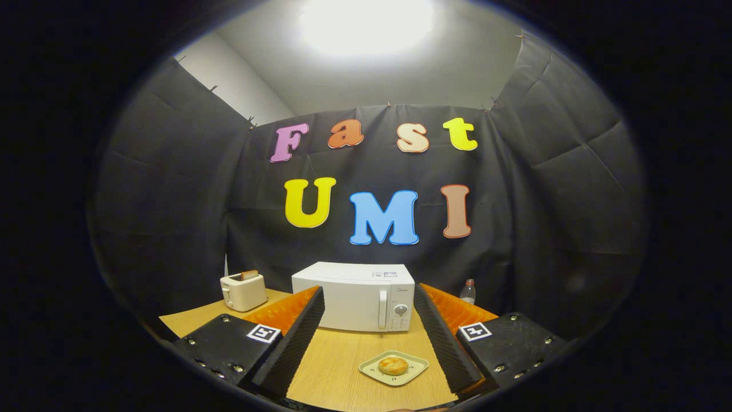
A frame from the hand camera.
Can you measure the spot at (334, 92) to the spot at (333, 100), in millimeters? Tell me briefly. Approximately 176 mm.
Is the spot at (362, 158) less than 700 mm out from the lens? nope
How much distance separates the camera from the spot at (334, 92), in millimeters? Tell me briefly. Depth: 1915 mm.
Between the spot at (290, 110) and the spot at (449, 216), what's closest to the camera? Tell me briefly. That's the spot at (449, 216).
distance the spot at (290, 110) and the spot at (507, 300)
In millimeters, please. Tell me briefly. Close to 3329 mm.
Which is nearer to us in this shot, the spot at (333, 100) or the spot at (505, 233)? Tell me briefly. It's the spot at (505, 233).
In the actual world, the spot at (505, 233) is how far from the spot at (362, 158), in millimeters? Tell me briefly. Roughly 874 mm in a straight line.
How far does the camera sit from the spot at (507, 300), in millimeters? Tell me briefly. That's 644 mm.
